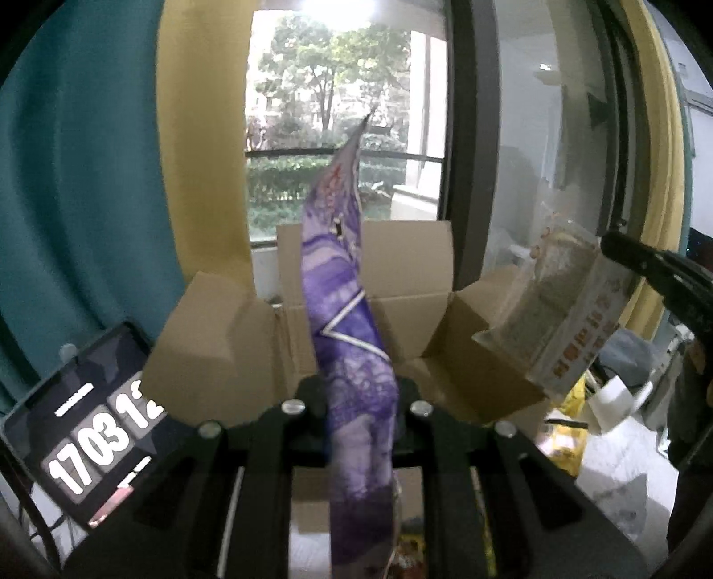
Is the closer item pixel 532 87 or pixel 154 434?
pixel 154 434

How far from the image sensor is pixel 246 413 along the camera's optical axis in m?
0.180

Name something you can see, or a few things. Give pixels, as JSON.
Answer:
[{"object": "open cardboard box", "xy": [366, 285]}]

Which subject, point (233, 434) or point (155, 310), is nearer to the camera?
point (233, 434)

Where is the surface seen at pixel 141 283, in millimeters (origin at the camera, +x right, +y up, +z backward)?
(-210, 4, -210)

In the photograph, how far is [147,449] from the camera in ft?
0.658

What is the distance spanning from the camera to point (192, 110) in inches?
6.82

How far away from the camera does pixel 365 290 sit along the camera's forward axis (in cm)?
38.7

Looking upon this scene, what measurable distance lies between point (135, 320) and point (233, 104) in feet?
0.811

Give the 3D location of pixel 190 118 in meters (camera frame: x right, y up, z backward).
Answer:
(-0.146, 0.152, -0.178)

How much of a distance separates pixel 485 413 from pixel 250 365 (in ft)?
1.020

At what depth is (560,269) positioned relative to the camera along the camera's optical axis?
0.510 feet

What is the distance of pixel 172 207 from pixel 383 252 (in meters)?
0.276

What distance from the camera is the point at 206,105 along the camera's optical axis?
0.587ft

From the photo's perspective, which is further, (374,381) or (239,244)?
(239,244)

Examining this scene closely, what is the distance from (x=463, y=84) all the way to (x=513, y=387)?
17.44 inches

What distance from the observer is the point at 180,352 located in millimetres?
183

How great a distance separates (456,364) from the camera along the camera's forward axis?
40.4 centimetres
